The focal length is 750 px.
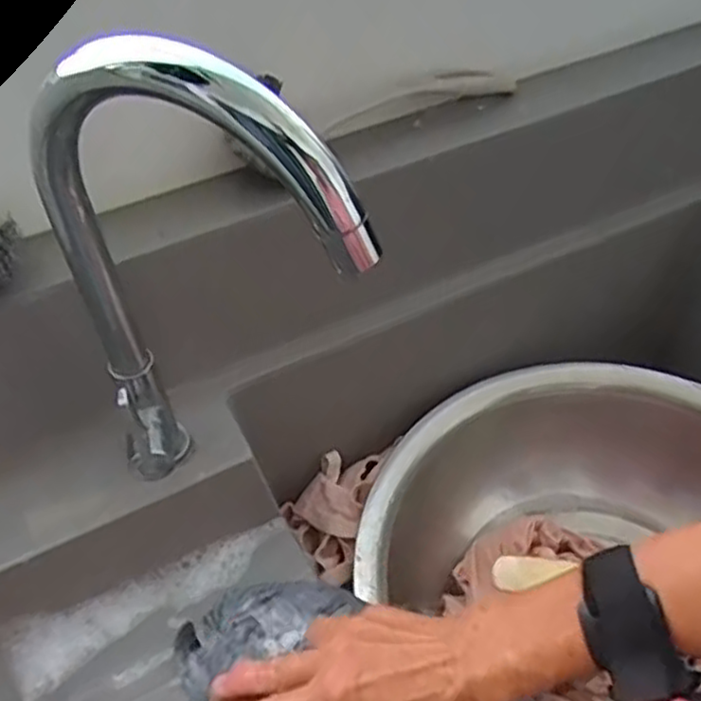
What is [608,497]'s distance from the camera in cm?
72.7

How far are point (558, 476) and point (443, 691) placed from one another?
39.6cm

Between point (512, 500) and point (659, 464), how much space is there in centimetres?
14.7

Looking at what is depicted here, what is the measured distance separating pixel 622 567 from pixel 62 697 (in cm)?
36.5

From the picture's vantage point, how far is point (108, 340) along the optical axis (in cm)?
45.1

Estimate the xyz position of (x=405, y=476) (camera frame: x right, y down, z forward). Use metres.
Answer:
(0.048, 0.109, 0.647)

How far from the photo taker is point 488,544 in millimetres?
653

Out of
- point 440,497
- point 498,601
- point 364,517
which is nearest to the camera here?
point 498,601

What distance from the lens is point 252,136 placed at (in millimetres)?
291

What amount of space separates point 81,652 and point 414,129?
455 millimetres

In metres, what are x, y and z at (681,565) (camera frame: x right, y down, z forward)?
(0.144, 0.093, 0.323)

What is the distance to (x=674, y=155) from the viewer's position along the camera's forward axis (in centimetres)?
75.5

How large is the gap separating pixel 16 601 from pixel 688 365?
0.607 metres

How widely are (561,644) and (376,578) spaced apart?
0.806 feet

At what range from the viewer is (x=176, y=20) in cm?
59.0

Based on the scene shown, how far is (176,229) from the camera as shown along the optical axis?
20.27 inches

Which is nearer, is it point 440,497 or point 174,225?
point 174,225

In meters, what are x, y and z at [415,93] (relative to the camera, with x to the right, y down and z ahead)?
(0.050, -0.197, 0.572)

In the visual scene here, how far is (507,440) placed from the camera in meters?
0.709

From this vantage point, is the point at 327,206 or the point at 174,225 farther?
the point at 174,225

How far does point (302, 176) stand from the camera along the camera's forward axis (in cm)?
29.6

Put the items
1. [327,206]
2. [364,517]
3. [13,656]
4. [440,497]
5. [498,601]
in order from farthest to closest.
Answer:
[440,497] → [364,517] → [13,656] → [498,601] → [327,206]

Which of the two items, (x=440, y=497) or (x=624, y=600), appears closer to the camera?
(x=624, y=600)
